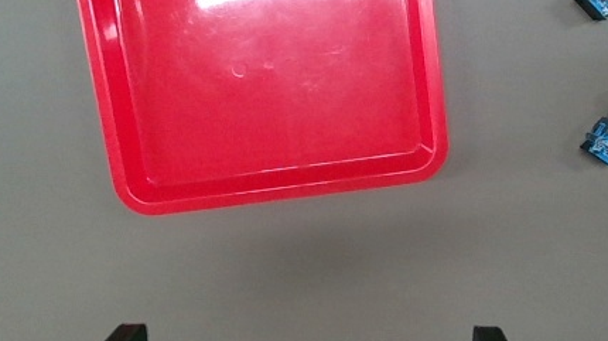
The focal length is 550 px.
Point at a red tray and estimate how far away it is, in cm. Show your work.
Position in the image: (265, 60)
Endpoints: (94, 84), (436, 38)
Apparent size = sqrt((436 - 94)**2 + (84 - 38)**2) = 345 px
Real size ~ 33.0 cm
Distance = focal length * real size / apparent size = 550 * 33.0 / 345 = 52.6 cm
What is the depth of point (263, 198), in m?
0.541
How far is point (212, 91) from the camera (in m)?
0.551
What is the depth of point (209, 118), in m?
0.555
